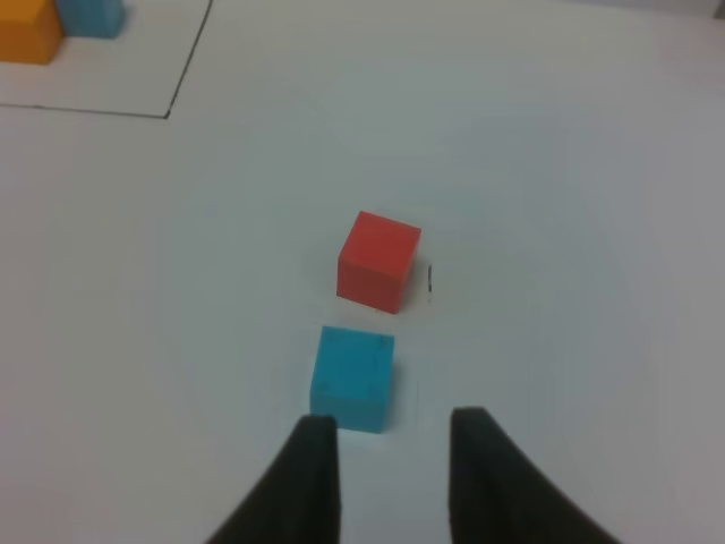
Prompt: Looking down the gripper's axis, how far ahead of the tips is the red cube at pixel (x=378, y=258)?
Response: 0.274 m more.

Prompt: Where along the depth axis is the blue cube at pixel (x=352, y=379), counting from the camera?
Response: The blue cube at pixel (x=352, y=379) sits about 0.358 m away.

